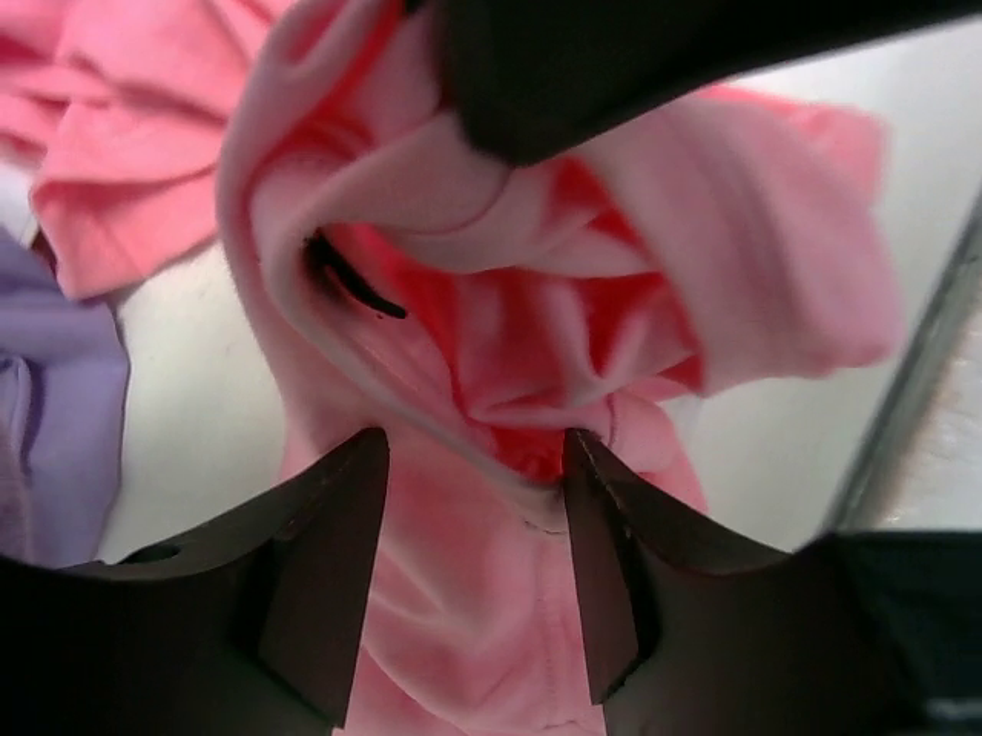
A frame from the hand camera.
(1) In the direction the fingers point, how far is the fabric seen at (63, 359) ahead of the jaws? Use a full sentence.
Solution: Counting only the direction the gripper points, the fabric seen at (63, 359) is ahead of the jaw tips by 4.3 cm.
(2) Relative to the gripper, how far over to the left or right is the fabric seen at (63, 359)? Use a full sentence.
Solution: The off-center distance of the fabric seen at (63, 359) from the gripper centerline is 13.3 cm to the left.
